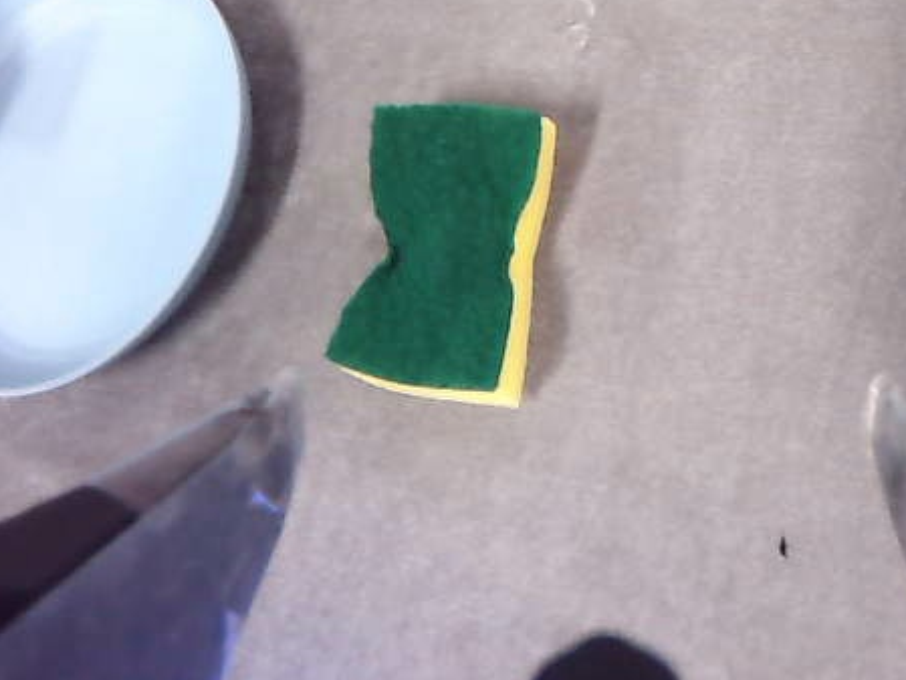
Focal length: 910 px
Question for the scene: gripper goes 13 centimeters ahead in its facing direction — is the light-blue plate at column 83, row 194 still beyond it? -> Yes
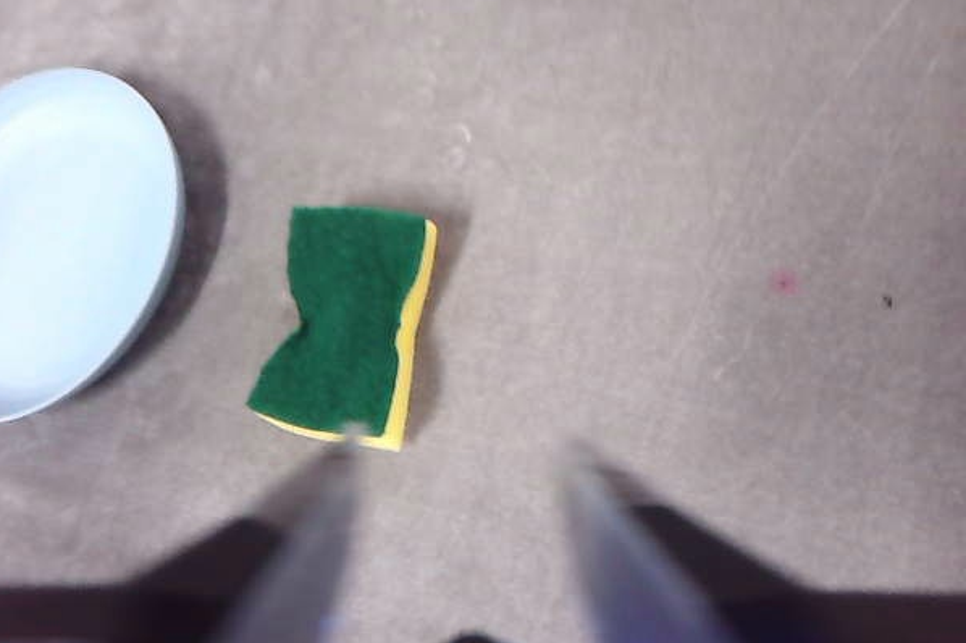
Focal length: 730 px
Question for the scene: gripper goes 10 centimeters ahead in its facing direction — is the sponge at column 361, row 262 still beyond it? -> Yes
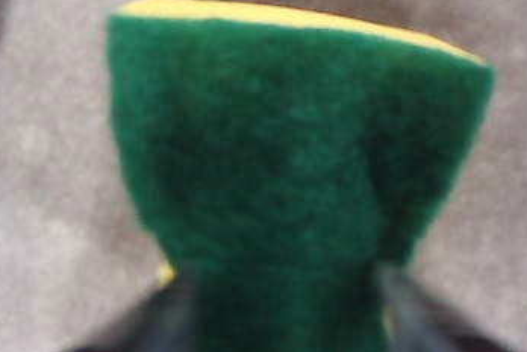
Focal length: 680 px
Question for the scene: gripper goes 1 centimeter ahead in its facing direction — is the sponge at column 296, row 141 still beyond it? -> Yes
